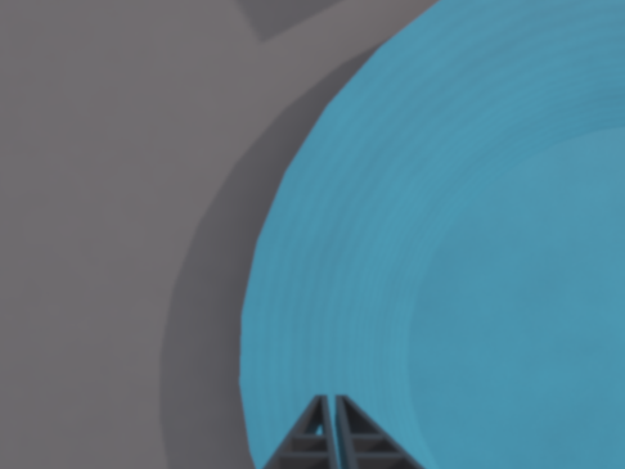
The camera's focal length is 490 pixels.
What's the depth of the point at <355, 1> in this frame, in cm? Digits only.
16.2
Does the plate at <513, 249> fall at a range of less than 30 cm from the camera? True or false?
True.
Check whether the distance from the camera to the point at <508, 285> exceeds 40 cm. True or false?
False.
The point at <54, 368> closer than 9 cm to the lens? True or false?
False.
Is the gap between the camera and the point at <214, 192> smaller than 9 cm? True or false?
False.
Camera-wise, the point at <235, 360> or the point at <390, 45>, which is closer?
point at <390, 45>
Distance of the point at <190, 242> from the lens, in cm? Digits only.
16.8
How far is the plate at <513, 249> from the point at <54, 368>, in cm? Digits only.
16.4
